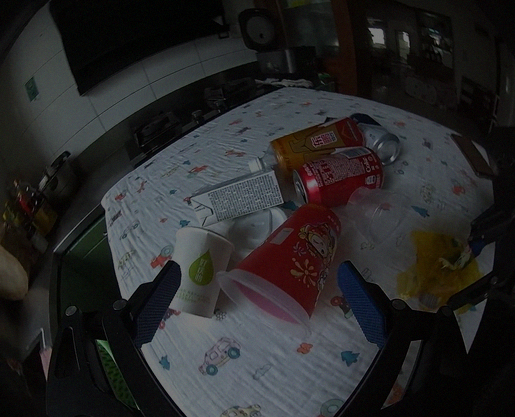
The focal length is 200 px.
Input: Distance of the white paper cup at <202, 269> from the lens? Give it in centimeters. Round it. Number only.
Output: 17
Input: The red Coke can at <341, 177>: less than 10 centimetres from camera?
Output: No.
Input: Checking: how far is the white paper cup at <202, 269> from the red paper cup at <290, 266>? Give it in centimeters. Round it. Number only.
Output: 9
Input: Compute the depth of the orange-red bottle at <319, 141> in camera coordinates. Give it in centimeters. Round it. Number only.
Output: 26
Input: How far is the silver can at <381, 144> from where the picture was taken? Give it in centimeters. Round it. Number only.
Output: 25
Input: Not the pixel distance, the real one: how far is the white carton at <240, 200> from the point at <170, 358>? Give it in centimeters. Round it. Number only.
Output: 21
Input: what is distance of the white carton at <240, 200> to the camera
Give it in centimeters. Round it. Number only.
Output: 23
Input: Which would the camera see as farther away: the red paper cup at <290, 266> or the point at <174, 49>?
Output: point at <174, 49>
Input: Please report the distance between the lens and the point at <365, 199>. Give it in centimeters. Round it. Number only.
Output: 19
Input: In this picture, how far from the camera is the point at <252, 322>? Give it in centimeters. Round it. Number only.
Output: 18
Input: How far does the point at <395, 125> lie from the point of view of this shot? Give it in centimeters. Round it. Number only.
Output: 37
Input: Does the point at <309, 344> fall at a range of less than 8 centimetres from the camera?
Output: No.
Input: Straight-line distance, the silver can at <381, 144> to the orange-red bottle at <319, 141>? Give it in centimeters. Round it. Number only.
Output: 10
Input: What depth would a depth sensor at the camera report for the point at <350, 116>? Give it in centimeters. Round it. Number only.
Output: 32
